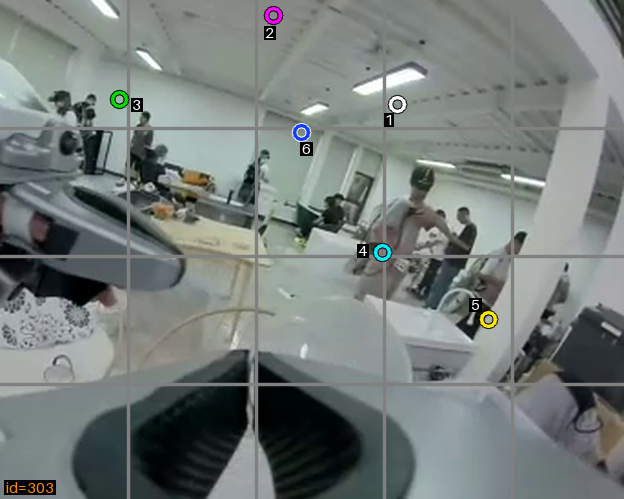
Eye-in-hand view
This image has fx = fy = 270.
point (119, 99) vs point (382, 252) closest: Point (382, 252).
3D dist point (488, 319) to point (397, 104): 3.25 metres.
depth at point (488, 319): 1.75 metres.
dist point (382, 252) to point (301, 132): 3.71 metres.
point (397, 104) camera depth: 3.75 metres.
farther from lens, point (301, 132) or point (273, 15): Point (301, 132).
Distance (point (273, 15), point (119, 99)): 3.92 metres.
